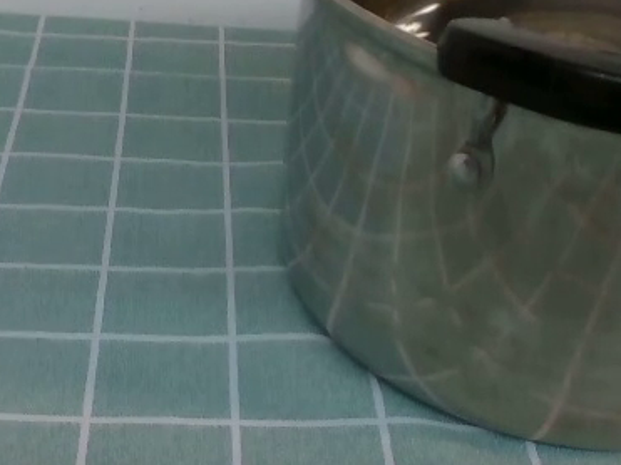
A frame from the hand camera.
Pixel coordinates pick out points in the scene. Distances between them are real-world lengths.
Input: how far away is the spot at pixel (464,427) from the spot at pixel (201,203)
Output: 15.7 cm
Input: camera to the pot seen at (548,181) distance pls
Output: 27.7 cm
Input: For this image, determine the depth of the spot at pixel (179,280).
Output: 39.0 cm
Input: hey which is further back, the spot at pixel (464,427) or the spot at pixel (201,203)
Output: the spot at pixel (201,203)
